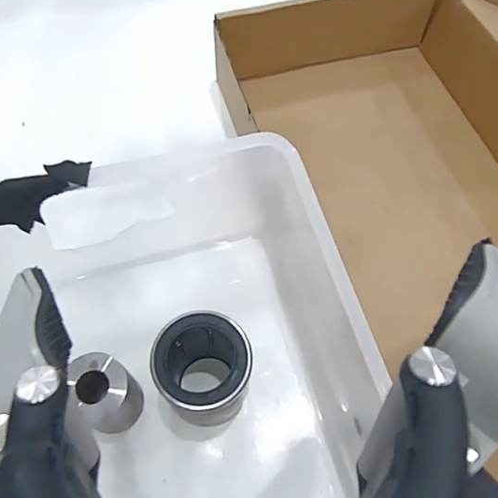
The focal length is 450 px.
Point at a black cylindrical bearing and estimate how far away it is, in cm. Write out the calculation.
Pixel: (197, 336)
Edge pixels: (183, 417), (217, 314)
Size in the image = √((217 - 183)² + (417 - 314)²) = 108 px
Real size ≈ 5.4 cm
Distance from the camera = focal length × real size / size in the image = 450 × 5.4 / 108 = 22.5 cm
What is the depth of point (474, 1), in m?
0.38
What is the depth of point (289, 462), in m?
0.27
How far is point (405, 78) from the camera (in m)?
0.41
